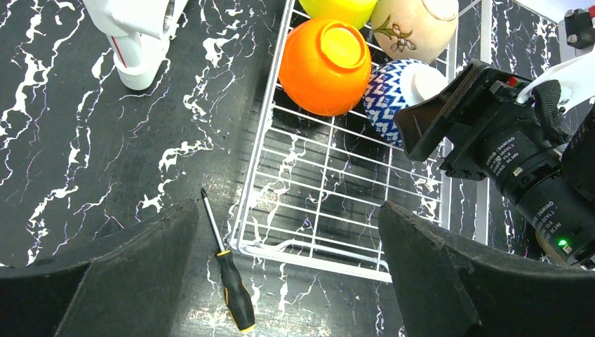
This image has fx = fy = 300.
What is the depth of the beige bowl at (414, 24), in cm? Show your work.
True span ≈ 10.0 cm
Opposite edges: (374, 31), (455, 31)
Apparent span = 455 - 374 = 81 px
Depth = focal length · true span / apparent span = 300 · 10.0 / 81 = 37.0 cm
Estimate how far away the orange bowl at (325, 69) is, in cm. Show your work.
True span ≈ 9.8 cm
Opposite edges: (315, 113), (336, 20)
Apparent span = √((336 - 315)² + (113 - 20)²) = 95 px
Depth = focal length · true span / apparent span = 300 · 9.8 / 95 = 30.9 cm
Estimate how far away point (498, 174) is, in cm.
24.0
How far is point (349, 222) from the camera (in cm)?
39.3
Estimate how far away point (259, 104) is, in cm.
38.2
